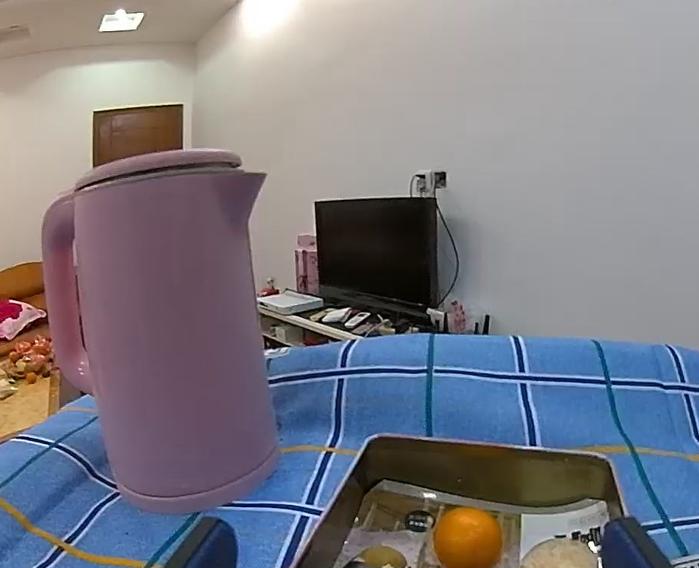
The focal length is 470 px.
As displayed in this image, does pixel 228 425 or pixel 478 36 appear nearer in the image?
pixel 228 425

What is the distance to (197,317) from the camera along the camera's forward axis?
0.894 ft

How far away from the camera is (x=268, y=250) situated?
309.5 cm

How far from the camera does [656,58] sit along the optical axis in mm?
1109

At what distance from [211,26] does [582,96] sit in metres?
3.635

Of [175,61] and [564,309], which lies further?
[175,61]

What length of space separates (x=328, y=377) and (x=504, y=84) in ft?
5.131

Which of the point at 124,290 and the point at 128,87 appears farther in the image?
the point at 128,87

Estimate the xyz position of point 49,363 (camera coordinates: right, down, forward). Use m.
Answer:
(-1.276, 0.247, 1.647)

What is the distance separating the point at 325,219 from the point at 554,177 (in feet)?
3.760

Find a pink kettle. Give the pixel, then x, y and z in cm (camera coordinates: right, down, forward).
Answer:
[174,336], at (-10.6, 2.7, 26.7)

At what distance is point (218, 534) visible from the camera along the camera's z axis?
9.3 centimetres

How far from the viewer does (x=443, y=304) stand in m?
1.880

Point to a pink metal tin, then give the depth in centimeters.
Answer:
(608,480), 21.6 centimeters

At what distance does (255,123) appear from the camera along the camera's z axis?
3119 mm

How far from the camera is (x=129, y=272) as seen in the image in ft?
0.839

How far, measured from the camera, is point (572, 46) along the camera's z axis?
4.384 feet

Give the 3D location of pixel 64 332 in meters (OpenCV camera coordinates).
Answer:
(-0.229, 0.024, 0.322)

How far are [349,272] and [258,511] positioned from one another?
6.316ft
